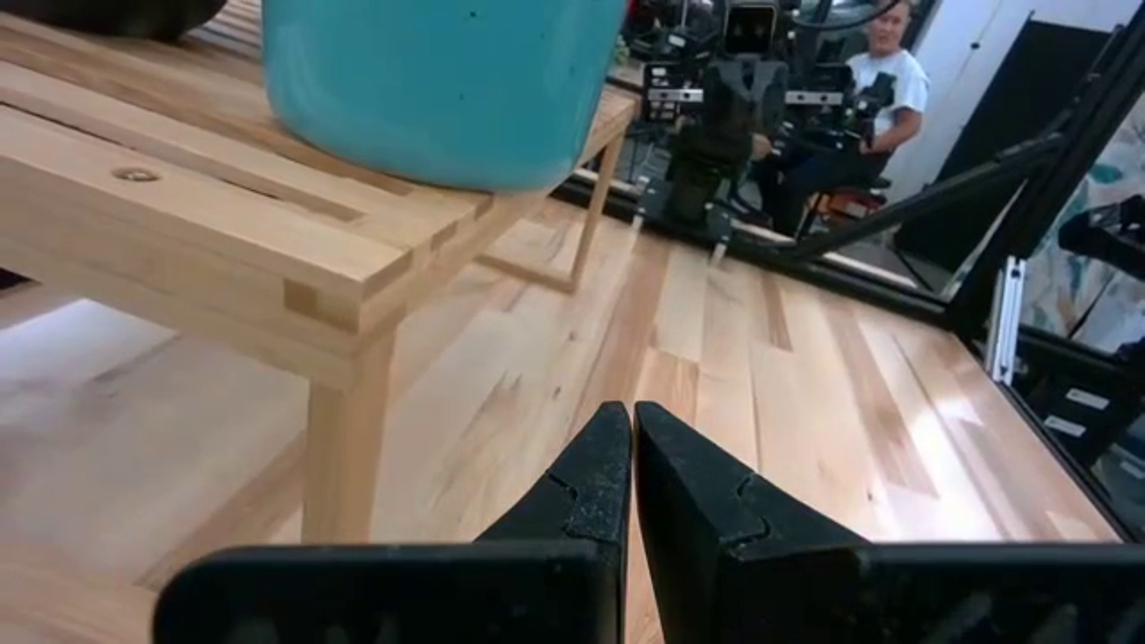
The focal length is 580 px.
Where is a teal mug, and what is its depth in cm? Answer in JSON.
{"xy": [439, 90], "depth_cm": 14.0}
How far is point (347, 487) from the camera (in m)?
0.126
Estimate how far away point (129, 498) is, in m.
0.256
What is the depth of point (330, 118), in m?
0.147
